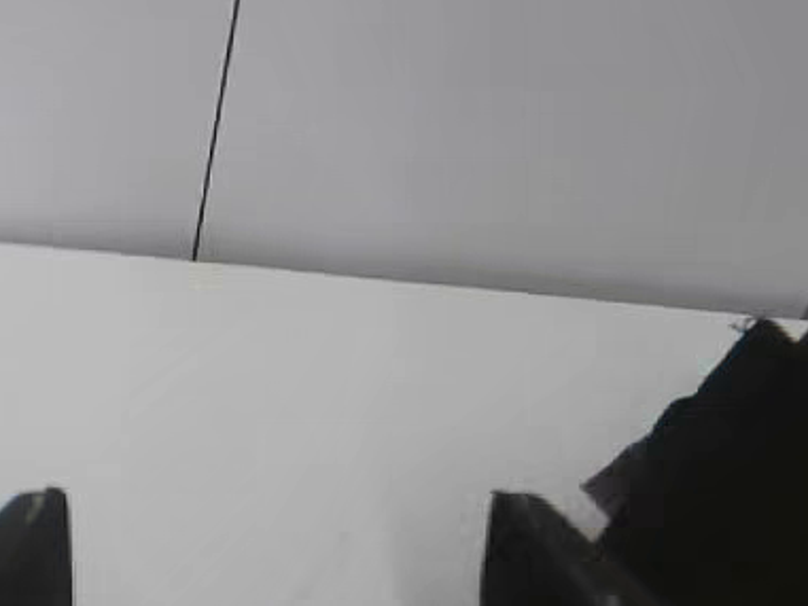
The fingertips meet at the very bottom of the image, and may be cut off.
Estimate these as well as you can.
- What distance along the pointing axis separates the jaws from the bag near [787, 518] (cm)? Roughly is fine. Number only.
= 11
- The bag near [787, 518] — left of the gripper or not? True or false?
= False
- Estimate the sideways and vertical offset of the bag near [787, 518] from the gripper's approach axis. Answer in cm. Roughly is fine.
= 12 to the right, then 6 down
